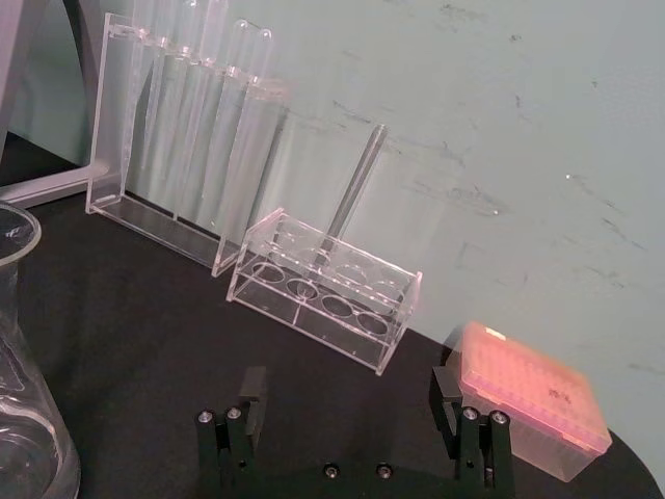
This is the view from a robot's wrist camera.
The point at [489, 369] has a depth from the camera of 33.3 cm.
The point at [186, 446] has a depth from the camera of 24.2 cm.
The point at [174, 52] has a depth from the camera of 33.6 cm.
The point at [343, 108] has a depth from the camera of 37.6 cm.
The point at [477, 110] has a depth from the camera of 34.5 cm.
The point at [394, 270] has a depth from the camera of 39.9 cm.
